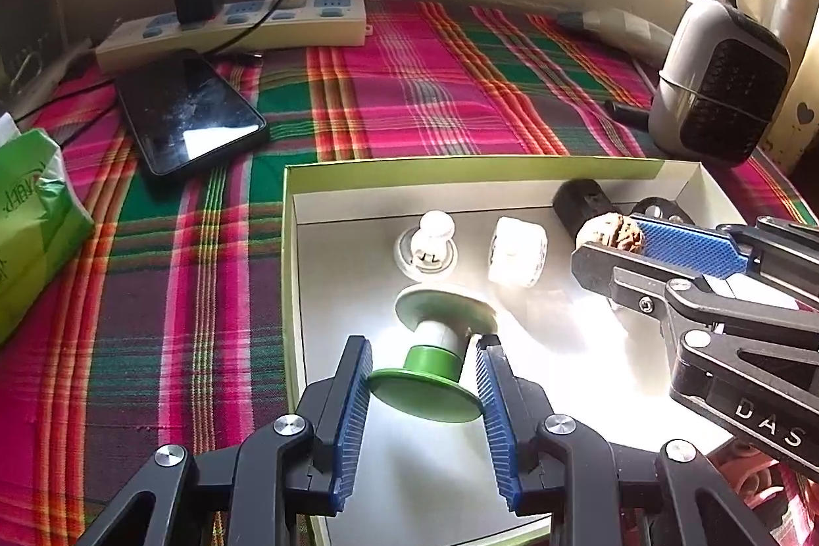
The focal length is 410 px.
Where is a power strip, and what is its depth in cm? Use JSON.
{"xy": [239, 27], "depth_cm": 27.6}
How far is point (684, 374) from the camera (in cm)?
7.9
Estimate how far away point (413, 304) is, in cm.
11.8
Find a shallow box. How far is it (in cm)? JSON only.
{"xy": [476, 177], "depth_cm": 18.1}
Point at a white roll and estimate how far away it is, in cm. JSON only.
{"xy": [517, 251], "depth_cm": 16.0}
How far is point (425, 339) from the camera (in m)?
0.112
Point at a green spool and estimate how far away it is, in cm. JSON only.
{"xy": [433, 370], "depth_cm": 10.4}
